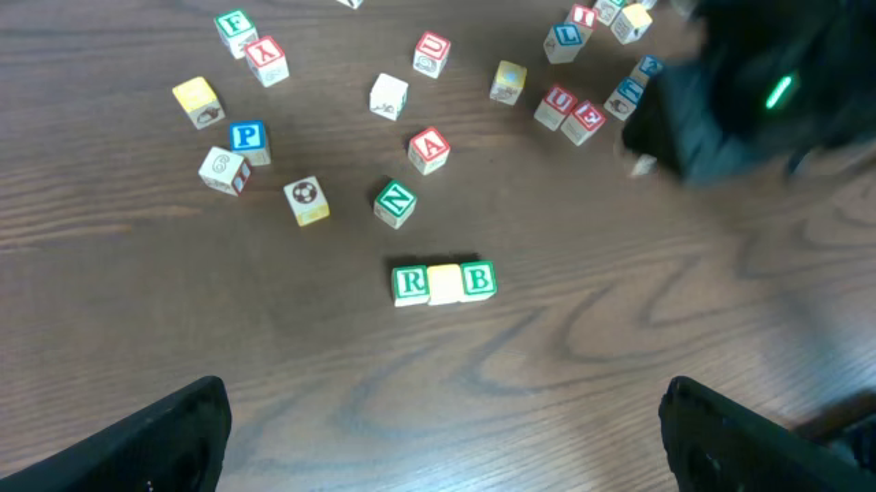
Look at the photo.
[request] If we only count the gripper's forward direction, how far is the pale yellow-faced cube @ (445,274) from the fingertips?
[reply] 275 mm.
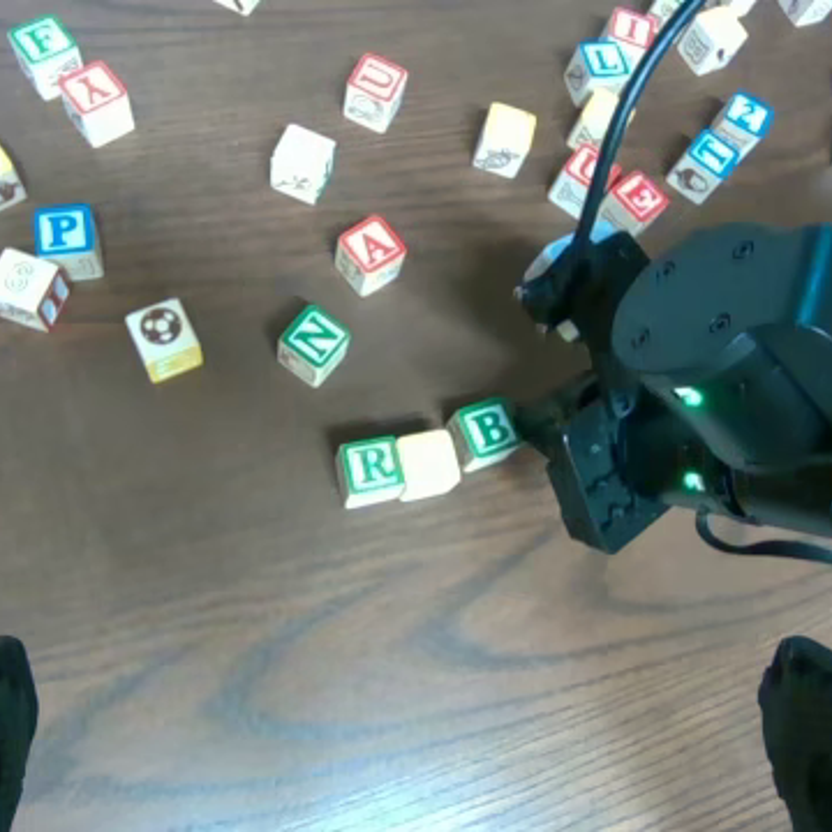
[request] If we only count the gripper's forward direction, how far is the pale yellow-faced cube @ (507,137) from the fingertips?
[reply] 432 mm.
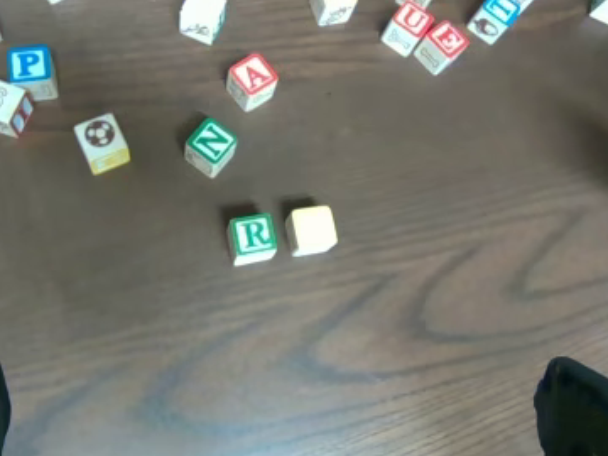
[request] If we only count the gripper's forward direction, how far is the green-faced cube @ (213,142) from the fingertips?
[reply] 320 mm.
